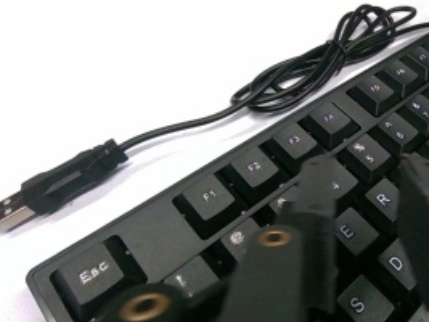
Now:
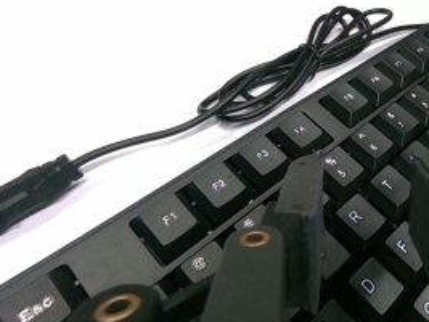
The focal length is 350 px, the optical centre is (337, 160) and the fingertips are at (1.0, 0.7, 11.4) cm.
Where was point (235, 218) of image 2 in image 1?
[269, 198]
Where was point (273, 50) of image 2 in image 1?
[301, 47]
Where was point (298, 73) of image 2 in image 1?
[325, 67]
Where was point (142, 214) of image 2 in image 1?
[184, 192]
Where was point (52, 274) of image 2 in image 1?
[106, 243]
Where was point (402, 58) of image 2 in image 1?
[426, 52]
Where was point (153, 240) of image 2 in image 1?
[195, 216]
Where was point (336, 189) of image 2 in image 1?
[364, 173]
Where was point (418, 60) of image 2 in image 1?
out of view
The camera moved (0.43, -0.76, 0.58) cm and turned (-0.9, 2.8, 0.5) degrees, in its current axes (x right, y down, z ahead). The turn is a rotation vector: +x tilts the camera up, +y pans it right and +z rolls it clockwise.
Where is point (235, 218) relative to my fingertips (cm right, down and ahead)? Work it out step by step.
Match in image 1: (269, 198)
Lens distortion: small
Corrected for the turn = (269, 198) rotated by (0.9, -2.8, -0.5) degrees = (252, 193)
Parallax in y = 193 - 218 = -25 px
Pixels from centre = 193 - 160 = 33 px
Depth = (focal length * move down - pixels from centre * move ahead) / parallax = (350 * (-0.76) - 33 * 0.58) / (-25) = (-266 - 19.14) / (-25) = -285.14 / (-25) = 11.4 cm
Right of the camera = (x - centre x) * depth / focal length = (235 - 337) * 11.4 / 350 = -3.3 cm
Down from the camera = (y - centre y) * depth / focal length = (218 - 160) * 11.4 / 350 = 1.9 cm
Offset = (right, down, depth) - fingertips = (-3.3, 1.9, 11.4) - (1.0, 0.7, 11.4) = (-4.3, 1.2, 0.0) cm
Is that point where the fingertips would close? maybe
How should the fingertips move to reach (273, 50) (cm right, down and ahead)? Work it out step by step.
Match in image 1: (301, 47)
Lens distortion: small
Corrected for the turn = (301, 47) rotated by (0.9, -2.8, -0.5) degrees = (282, 41)
Parallax in x = 282 - 273 = 9 px, too small to triangulate
Estimated depth ~ 19.7 cm
Right of the camera = (x - centre x) * depth / focal length = (273 - 337) * 19.7 / 350 = -3.6 cm
Down from the camera = (y - centre y) * depth / focal length = (50 - 160) * 19.7 / 350 = -6.2 cm
Offset = (right, down, depth) - fingertips = (-3.6, -6.2, 19.7) - (1.0, 0.7, 11.4) = (-4.6, -6.9, 8.3) cm
Is that point where the fingertips would close? no
